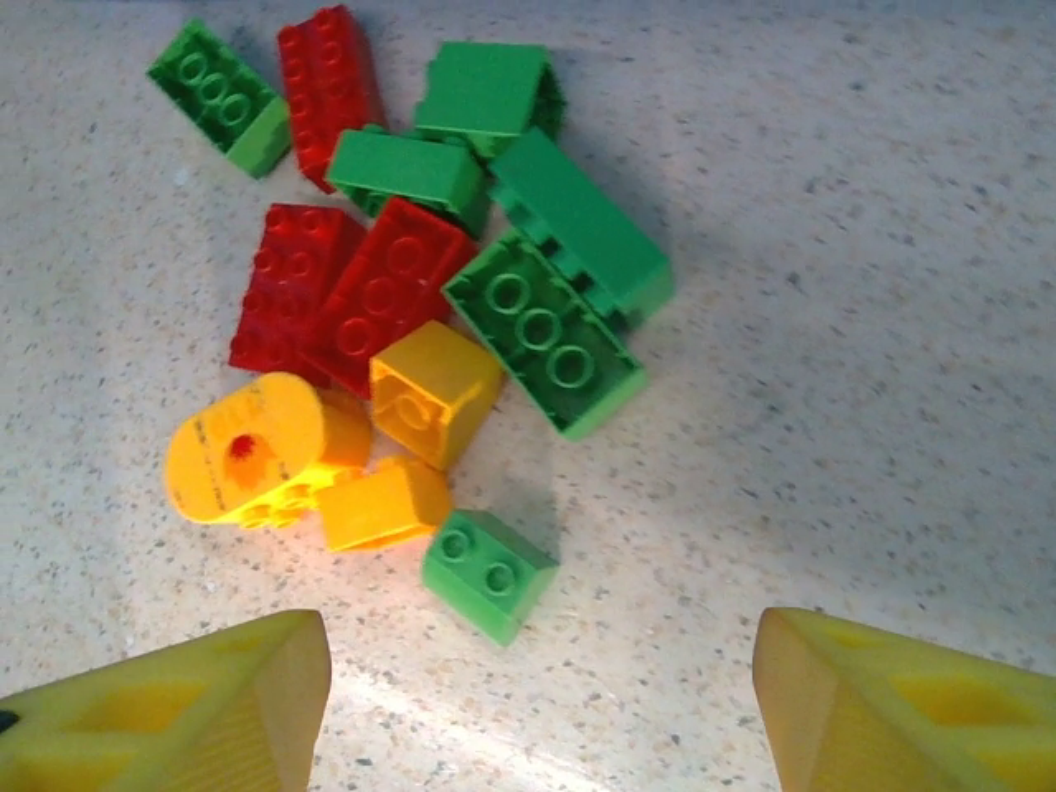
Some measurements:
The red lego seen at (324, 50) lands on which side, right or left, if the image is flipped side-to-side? right
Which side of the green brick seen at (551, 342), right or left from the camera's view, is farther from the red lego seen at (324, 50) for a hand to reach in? right
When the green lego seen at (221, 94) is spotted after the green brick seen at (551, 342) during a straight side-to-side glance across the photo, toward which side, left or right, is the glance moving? left
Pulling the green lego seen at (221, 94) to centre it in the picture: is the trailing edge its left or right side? left
